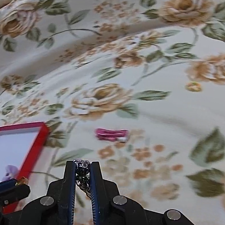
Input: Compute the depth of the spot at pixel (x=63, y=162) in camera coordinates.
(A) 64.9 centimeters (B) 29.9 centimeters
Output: B
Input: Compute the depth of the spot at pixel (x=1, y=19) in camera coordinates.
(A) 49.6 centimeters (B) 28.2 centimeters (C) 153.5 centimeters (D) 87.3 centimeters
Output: A
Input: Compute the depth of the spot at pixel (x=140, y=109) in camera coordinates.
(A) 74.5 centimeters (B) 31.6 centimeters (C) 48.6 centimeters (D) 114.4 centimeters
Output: B
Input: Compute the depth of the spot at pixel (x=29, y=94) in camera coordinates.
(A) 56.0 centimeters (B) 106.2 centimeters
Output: A
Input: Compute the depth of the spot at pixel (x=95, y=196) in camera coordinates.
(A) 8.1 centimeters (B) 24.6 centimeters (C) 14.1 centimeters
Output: A
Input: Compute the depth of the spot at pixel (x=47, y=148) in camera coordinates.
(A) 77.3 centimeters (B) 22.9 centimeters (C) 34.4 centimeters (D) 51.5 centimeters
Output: C
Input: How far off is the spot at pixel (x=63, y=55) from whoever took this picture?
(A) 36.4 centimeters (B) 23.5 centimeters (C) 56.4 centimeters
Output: C
